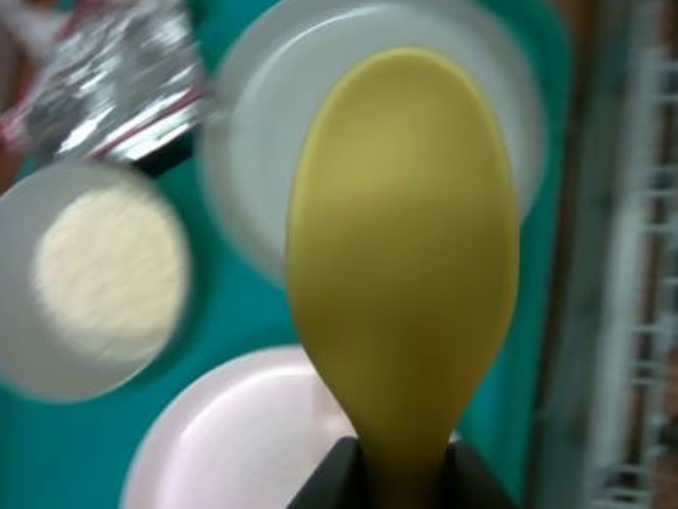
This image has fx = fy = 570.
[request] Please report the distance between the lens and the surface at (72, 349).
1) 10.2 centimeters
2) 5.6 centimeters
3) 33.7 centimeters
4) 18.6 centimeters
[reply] 3) 33.7 centimeters
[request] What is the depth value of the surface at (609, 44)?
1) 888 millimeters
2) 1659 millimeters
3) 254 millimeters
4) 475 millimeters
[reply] 3) 254 millimeters
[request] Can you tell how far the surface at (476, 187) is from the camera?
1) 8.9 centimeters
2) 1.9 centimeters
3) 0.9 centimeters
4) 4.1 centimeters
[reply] 1) 8.9 centimeters
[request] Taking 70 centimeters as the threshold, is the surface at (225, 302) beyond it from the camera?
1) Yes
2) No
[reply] 2) No
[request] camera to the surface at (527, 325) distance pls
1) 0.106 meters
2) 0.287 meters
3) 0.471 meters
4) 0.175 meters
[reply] 2) 0.287 meters
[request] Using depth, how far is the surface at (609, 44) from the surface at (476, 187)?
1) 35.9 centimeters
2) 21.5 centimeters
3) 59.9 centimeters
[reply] 2) 21.5 centimeters
